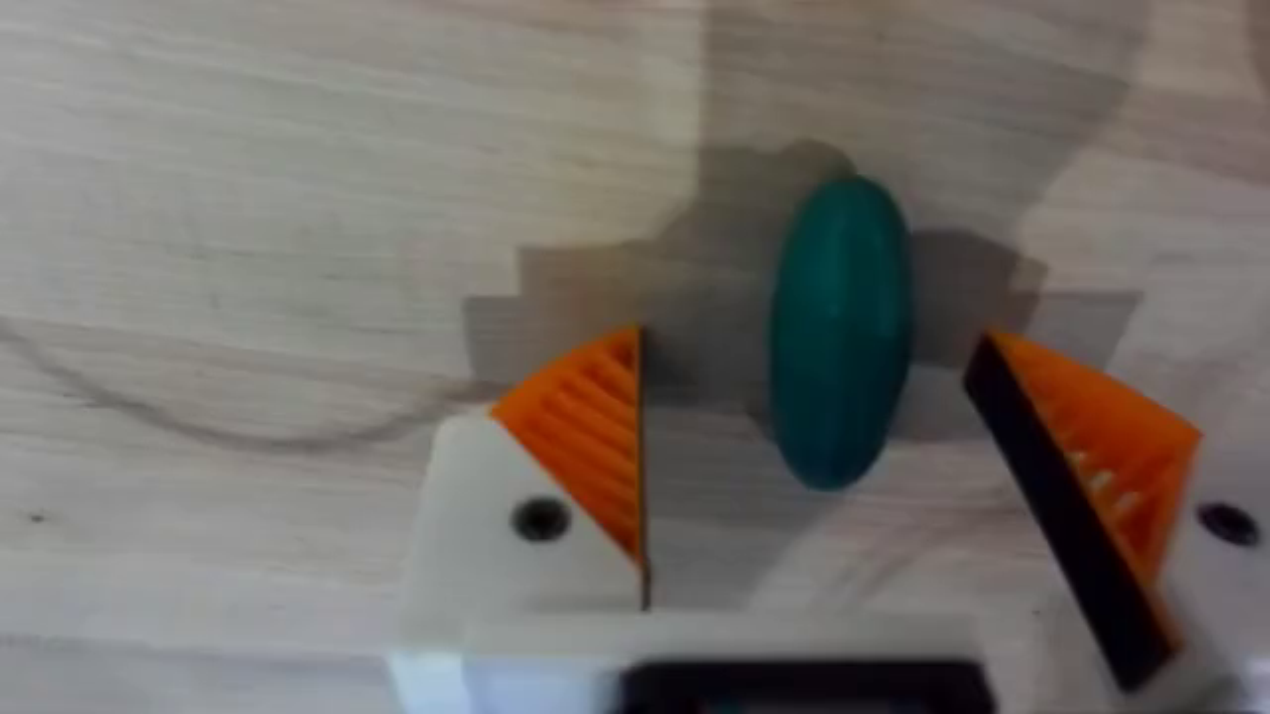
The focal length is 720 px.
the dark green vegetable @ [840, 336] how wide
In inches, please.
1.2 in
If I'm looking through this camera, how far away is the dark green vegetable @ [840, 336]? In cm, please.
16.1 cm
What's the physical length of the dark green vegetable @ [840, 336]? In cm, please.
7.7 cm
